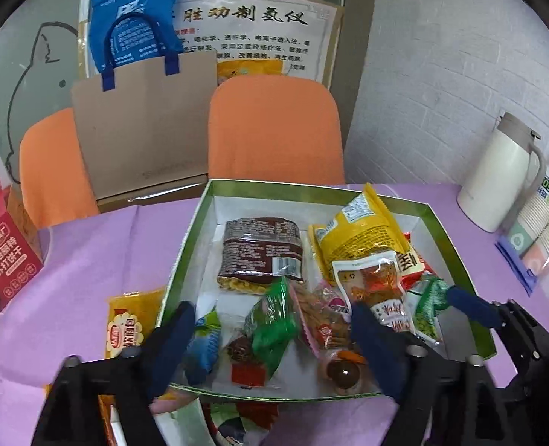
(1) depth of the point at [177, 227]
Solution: 286 mm
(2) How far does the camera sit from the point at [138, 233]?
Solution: 271 mm
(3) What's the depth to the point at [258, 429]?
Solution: 108 mm
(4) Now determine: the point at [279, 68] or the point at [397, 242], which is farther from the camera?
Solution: the point at [279, 68]
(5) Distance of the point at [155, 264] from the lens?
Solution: 239 mm
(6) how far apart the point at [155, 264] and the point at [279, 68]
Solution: 809 mm
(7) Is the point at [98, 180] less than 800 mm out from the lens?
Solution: yes
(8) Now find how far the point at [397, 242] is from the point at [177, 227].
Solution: 262 mm
